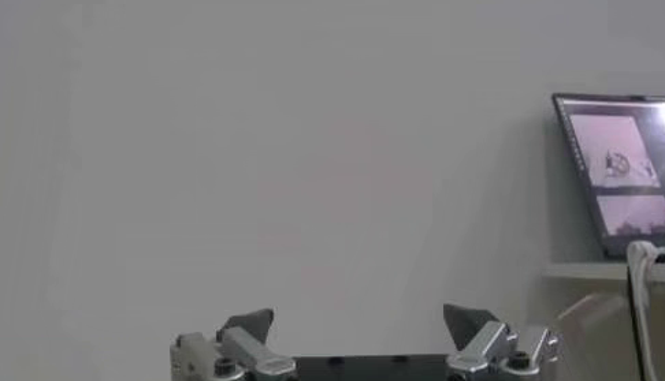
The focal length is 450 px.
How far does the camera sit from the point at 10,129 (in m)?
0.568

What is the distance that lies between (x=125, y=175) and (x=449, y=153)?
44.5cm

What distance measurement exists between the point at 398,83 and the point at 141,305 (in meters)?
0.463

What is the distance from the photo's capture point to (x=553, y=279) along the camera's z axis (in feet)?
2.150

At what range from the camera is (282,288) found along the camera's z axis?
1.939ft

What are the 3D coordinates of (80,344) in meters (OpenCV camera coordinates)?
(-0.305, 0.187, 0.541)

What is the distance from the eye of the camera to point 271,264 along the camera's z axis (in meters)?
0.595

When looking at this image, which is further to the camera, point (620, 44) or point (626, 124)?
point (620, 44)

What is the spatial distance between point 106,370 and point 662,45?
99.6 centimetres

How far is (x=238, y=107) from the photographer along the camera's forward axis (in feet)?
2.046

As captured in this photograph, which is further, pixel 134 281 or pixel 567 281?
pixel 567 281

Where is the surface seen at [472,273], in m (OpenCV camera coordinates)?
(0.202, 0.120, 0.637)

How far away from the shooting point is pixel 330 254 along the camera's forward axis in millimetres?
610

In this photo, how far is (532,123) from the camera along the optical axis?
0.698m

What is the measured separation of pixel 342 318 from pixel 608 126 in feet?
1.602

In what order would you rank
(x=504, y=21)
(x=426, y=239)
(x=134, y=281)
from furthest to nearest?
1. (x=504, y=21)
2. (x=426, y=239)
3. (x=134, y=281)

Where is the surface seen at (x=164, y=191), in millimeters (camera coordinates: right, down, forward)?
(-215, 3, 588)

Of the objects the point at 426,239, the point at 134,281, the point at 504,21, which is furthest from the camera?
the point at 504,21

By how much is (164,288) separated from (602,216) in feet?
1.896

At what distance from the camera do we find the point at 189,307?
1.865 ft

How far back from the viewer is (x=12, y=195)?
21.89 inches

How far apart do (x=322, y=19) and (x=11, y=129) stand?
0.428 m
